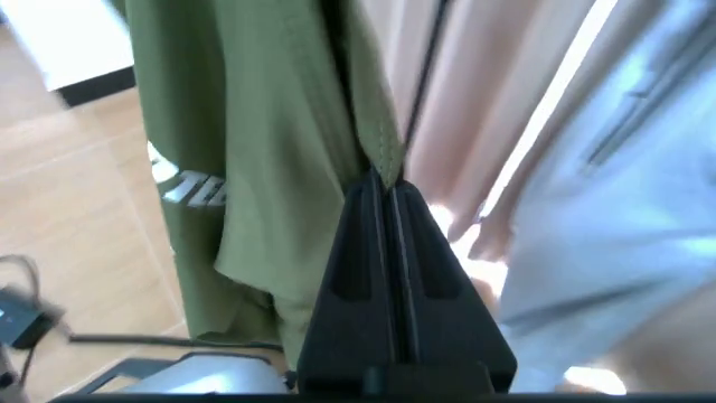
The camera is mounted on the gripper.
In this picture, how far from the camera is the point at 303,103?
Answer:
I'd estimate 12.4 centimeters.
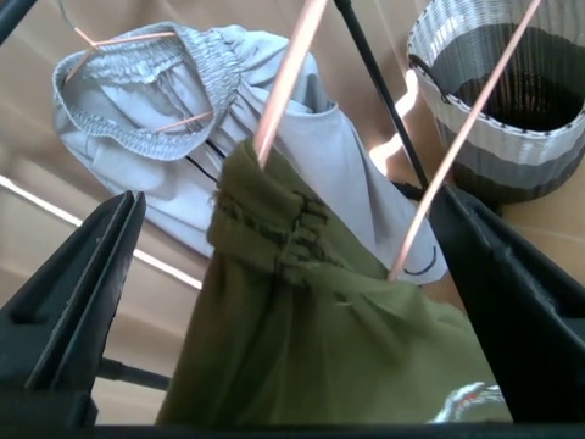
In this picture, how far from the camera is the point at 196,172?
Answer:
I'd estimate 59.5 centimeters.
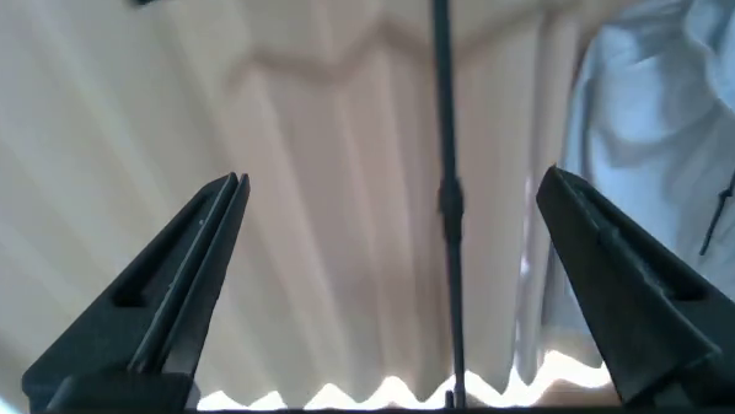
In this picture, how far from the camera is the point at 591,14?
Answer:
I'd estimate 53.9 centimeters.
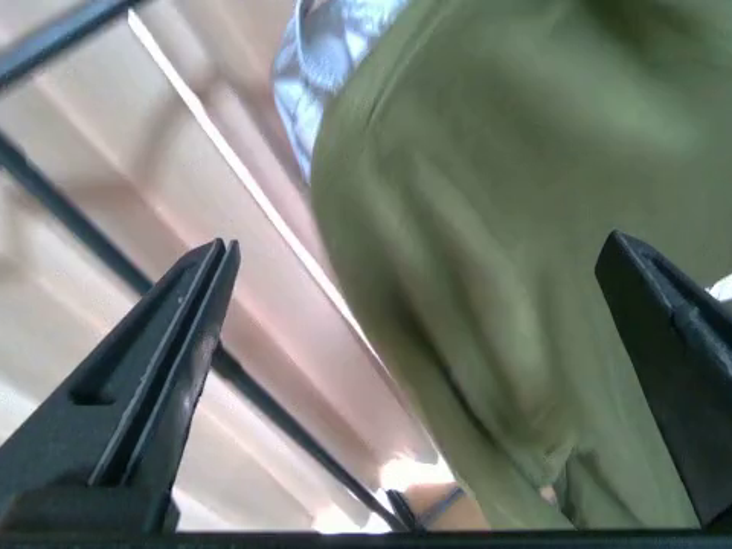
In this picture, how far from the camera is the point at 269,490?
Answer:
I'd estimate 99.2 centimeters.
